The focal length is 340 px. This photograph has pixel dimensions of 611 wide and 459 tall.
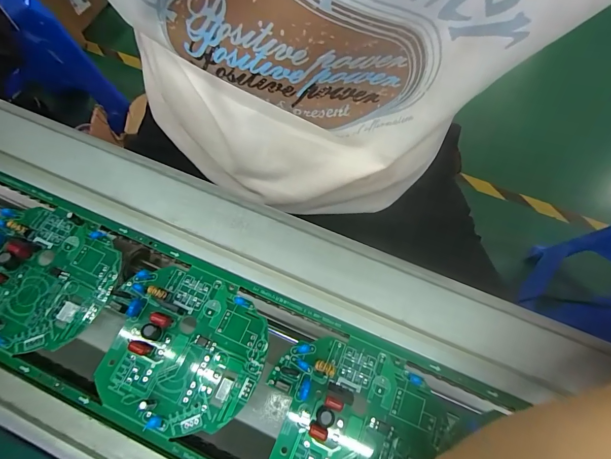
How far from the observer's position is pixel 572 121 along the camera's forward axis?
4.306 feet

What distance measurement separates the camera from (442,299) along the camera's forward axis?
0.20 m

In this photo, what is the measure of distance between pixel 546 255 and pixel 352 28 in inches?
35.44

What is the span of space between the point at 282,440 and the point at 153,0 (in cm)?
25.9

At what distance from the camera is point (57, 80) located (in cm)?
100.3

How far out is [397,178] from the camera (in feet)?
1.12

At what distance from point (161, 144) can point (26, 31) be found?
0.45 m

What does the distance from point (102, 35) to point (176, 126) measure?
1.35 m

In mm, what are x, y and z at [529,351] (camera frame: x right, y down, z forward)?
(125, 68, 189)

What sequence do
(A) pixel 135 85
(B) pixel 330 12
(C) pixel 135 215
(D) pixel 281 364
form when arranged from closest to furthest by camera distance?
(B) pixel 330 12 < (D) pixel 281 364 < (C) pixel 135 215 < (A) pixel 135 85

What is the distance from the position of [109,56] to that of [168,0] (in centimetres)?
145.8

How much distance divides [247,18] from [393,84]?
0.10 metres

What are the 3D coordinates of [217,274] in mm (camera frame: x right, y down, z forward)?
(-55, 28, 210)

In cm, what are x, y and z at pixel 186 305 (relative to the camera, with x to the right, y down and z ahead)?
(-7.1, 4.5, 20.3)

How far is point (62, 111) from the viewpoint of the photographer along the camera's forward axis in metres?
1.03

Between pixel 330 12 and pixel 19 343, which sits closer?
pixel 330 12

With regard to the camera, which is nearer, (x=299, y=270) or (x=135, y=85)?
(x=299, y=270)

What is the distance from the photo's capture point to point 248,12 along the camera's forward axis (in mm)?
195

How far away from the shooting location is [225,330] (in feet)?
0.65

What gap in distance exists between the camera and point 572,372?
0.591 feet

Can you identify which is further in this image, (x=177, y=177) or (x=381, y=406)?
(x=177, y=177)

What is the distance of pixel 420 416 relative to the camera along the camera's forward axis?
0.18m

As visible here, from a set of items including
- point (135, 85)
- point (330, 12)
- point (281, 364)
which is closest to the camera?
point (330, 12)
